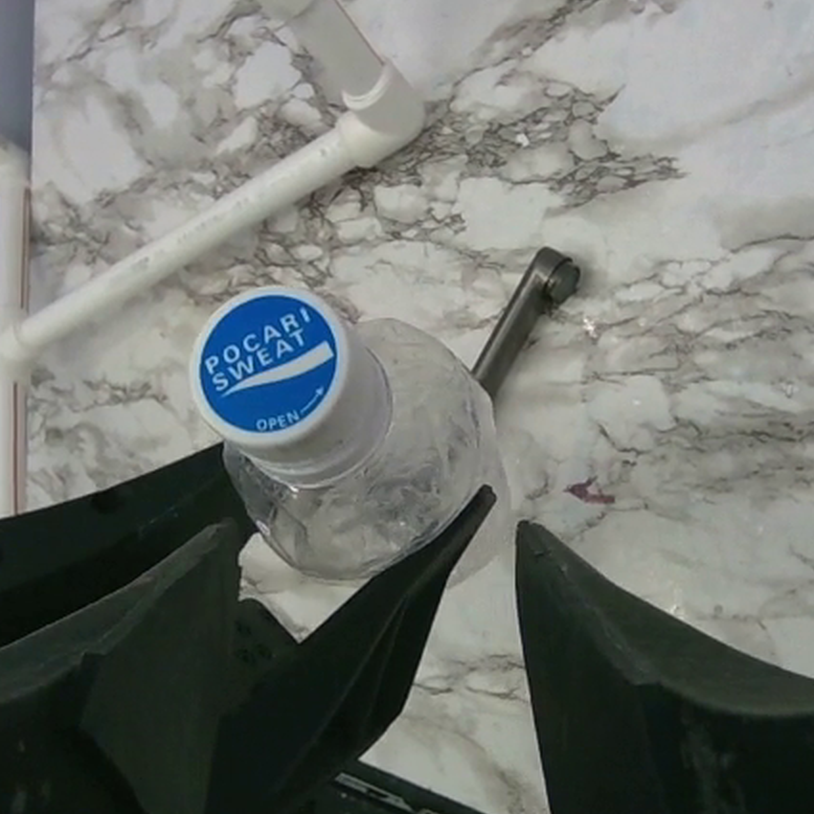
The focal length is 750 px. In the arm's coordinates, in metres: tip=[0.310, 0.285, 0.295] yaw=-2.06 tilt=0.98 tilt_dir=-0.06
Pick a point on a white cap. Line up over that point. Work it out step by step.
White cap: at (288, 382)
Going straight down, the gripper lands at: (685, 471)
Error right in the image ≈ 0.001 m
Error up in the image ≈ 0.030 m
Image right, in the arm's axes = (cos(yaw), sin(yaw)) = (cos(-2.06), sin(-2.06)) = (-0.470, -0.883)
Image up, in the arm's axes = (-sin(yaw), cos(yaw)) = (0.883, -0.470)
Move = error right × image right + error up × image up = 0.001 × (-0.470, -0.883) + 0.030 × (0.883, -0.470) = (0.026, -0.015) m
Goal = tip + move = (0.310, 0.285) + (0.026, -0.015) = (0.336, 0.270) m
Distance to move = √(0.026² + (-0.015)²) = 0.030 m
Lined up before moving (within 0.02 m)? 0.030 ≥ 0.02, so no
